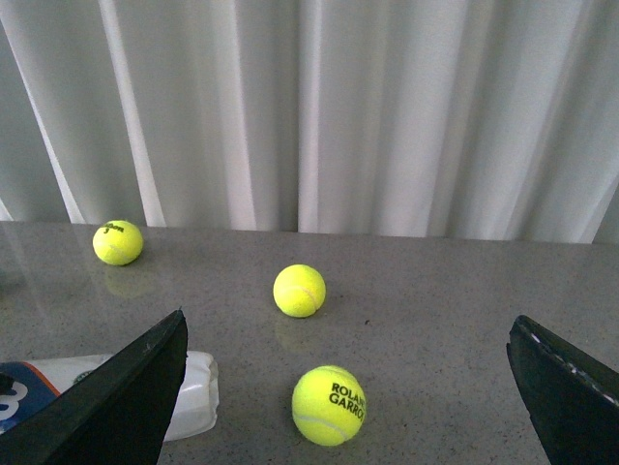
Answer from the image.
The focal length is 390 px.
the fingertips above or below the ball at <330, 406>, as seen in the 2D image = above
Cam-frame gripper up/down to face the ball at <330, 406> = down
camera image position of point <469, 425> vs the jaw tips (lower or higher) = lower
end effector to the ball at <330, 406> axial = 139 millimeters
